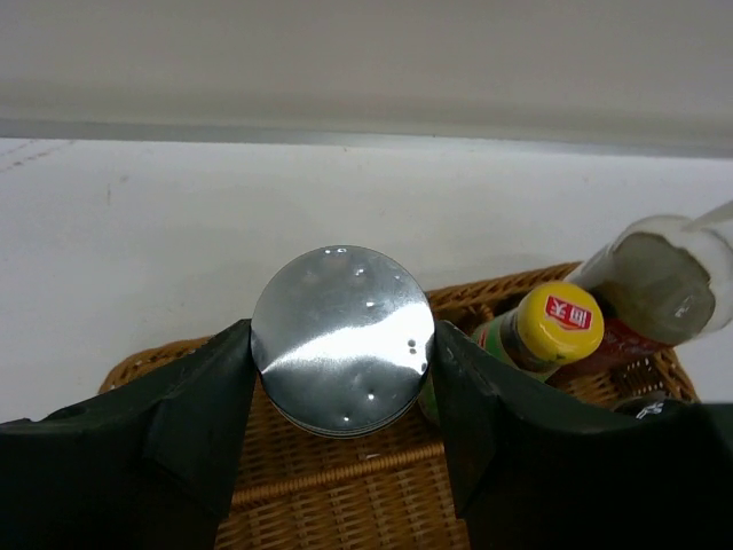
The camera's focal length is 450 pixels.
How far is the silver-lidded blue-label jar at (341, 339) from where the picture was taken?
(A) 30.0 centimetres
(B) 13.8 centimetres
(B)
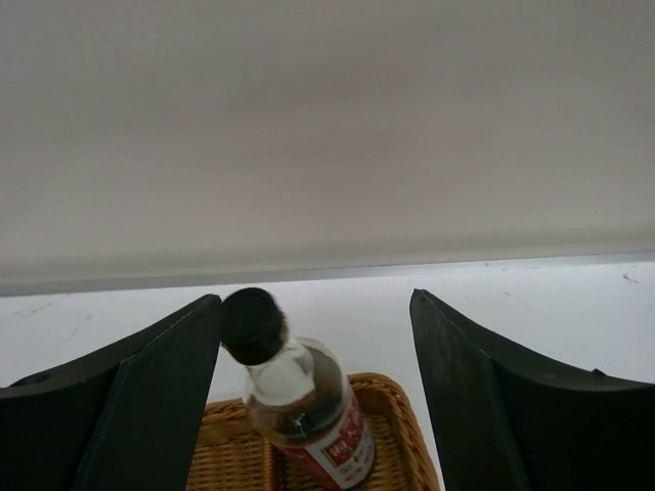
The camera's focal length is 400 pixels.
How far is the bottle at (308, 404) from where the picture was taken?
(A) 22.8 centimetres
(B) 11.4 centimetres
(A)
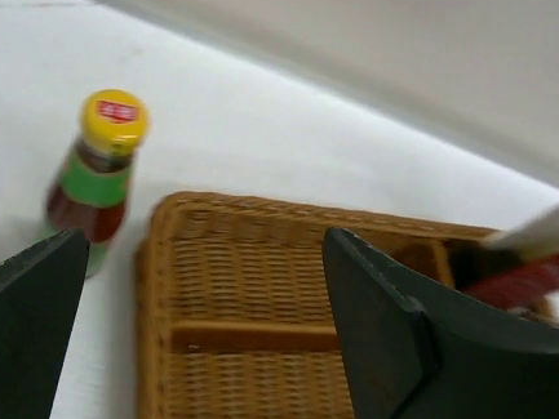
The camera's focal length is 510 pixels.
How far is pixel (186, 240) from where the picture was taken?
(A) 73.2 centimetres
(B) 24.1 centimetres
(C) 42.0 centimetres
(C)
